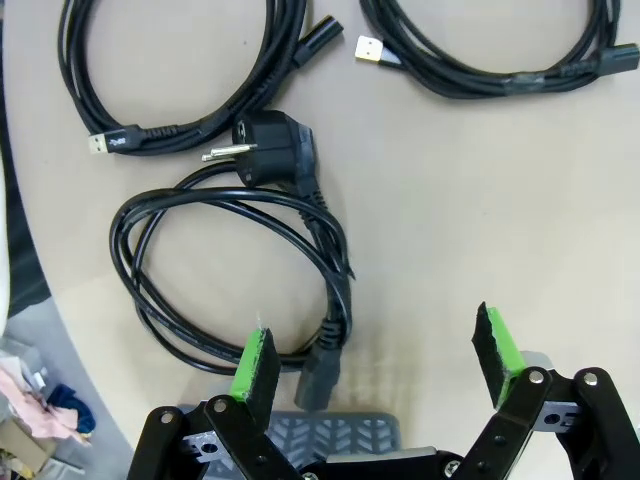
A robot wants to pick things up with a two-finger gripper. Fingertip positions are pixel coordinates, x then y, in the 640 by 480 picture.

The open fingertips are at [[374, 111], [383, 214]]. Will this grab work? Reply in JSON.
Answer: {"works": false, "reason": "misses"}

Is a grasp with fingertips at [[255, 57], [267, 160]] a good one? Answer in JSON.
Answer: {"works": false, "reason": "finger_hits_object"}

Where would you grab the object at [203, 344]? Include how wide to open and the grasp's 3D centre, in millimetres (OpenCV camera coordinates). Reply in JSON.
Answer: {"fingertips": [[209, 102], [248, 249]], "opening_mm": 87, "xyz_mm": [-52, -38, 196]}

